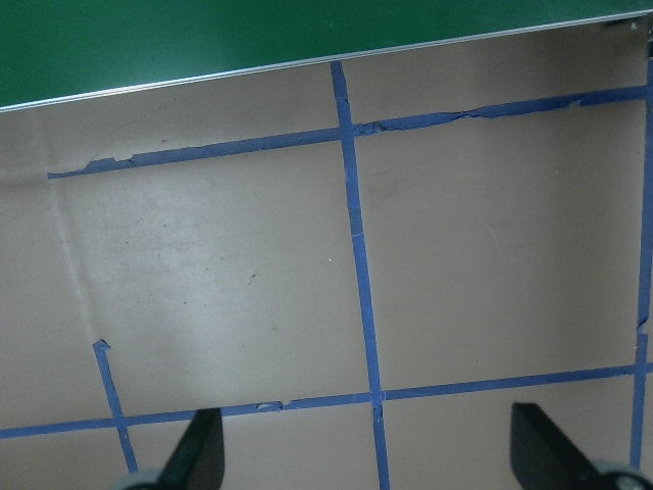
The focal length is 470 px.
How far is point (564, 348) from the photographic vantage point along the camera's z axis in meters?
0.426

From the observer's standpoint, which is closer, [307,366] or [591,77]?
[591,77]

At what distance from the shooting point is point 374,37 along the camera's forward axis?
29.3cm

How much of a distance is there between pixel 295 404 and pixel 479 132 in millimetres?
294

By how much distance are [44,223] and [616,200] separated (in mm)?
485

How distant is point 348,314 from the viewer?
422 millimetres

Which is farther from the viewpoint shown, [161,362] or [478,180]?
[161,362]

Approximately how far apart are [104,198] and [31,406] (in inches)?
8.93

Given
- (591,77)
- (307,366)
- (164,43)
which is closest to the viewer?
(164,43)

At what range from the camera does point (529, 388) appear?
0.437m

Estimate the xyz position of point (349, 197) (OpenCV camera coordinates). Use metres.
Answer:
(0.016, -0.039, 0.395)

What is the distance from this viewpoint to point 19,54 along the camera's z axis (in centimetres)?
30.3

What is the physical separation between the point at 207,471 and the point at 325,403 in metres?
0.334

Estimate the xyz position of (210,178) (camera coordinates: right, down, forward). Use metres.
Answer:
(-0.100, -0.055, 0.393)

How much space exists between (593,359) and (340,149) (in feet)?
0.976

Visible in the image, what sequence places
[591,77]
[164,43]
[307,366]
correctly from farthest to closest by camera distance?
[307,366] → [591,77] → [164,43]

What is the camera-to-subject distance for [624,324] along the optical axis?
0.419 meters

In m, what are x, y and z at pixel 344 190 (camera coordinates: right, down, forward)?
(0.011, -0.045, 0.393)

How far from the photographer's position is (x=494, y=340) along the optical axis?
42.6 centimetres

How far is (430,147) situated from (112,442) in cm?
41.0

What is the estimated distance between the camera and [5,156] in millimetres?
392

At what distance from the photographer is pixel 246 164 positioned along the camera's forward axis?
38.9 centimetres
